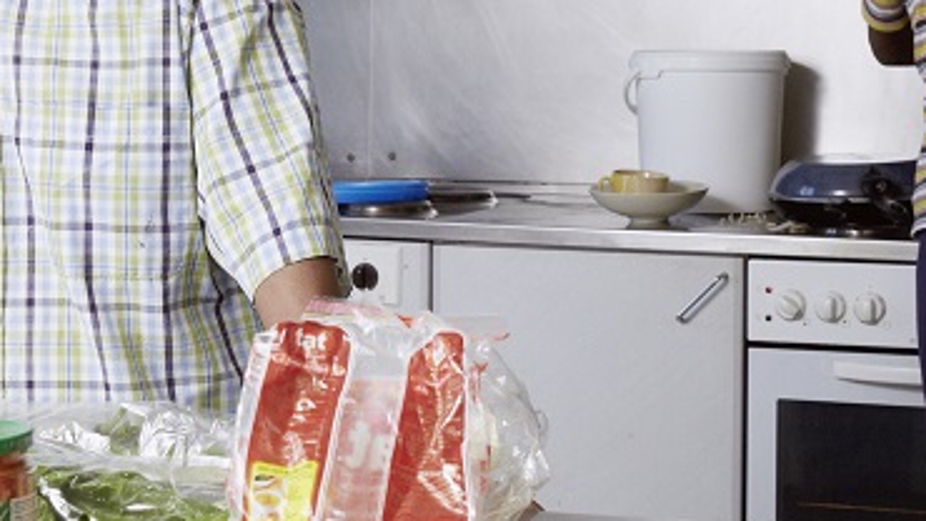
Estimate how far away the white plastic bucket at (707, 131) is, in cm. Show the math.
Edges: (624, 101), (784, 101)
Actual size ~ 26.8 cm
Apparent size = 784 - 624 = 160 px
Focal length ~ 2360 px
Depth = focal length * actual size / apparent size = 2360 * 26.8 / 160 = 395.3 cm
